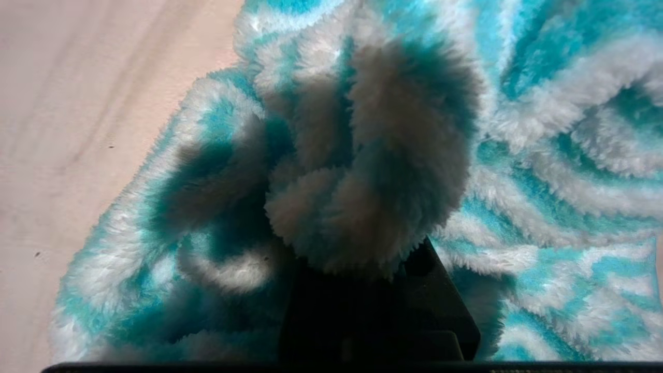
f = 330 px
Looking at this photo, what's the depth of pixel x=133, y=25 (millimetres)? About 99 mm from the camera.
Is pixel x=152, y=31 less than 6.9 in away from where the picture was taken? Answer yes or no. yes
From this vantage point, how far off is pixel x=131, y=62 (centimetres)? About 10.3 cm from the camera.
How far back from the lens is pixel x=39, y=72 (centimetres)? I'd say 9.9 cm.
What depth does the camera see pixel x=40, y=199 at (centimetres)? I'd estimate 10.5 cm.
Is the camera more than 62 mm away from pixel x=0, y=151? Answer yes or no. yes
